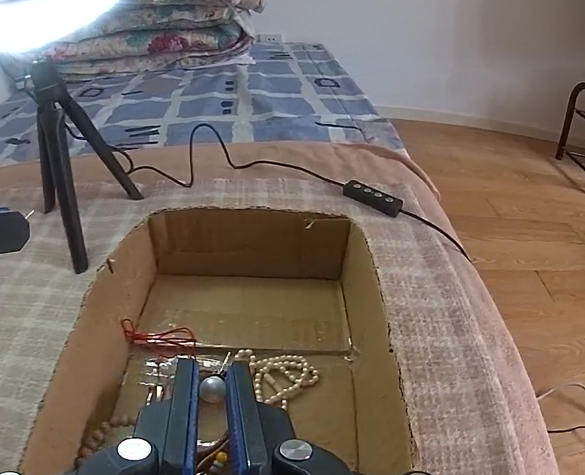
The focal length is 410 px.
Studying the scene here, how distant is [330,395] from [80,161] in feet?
1.55

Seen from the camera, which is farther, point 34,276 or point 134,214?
point 134,214

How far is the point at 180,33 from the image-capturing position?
3.243 ft

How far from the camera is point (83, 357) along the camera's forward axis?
203mm

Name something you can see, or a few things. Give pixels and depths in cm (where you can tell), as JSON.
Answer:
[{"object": "black tripod", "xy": [60, 174], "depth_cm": 32.5}, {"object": "white pearl necklace", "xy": [285, 373]}, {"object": "red cord", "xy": [167, 339]}]

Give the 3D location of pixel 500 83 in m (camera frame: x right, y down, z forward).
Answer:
(0.963, -0.685, 1.568)

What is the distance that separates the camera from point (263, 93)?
835 millimetres

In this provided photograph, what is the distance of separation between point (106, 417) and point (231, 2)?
1.01 m

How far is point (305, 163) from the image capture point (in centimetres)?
51.8

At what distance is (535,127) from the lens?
5.518 feet

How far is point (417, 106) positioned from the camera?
1639 millimetres

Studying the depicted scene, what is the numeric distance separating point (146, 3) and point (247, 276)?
93.1 cm

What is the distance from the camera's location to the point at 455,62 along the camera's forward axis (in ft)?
5.00

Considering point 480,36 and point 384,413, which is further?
point 480,36

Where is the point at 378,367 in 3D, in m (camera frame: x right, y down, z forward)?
(0.051, 0.071, 0.218)

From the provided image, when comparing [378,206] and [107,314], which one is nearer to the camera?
[107,314]

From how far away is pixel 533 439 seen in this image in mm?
231

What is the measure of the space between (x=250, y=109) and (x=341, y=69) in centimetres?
45.6
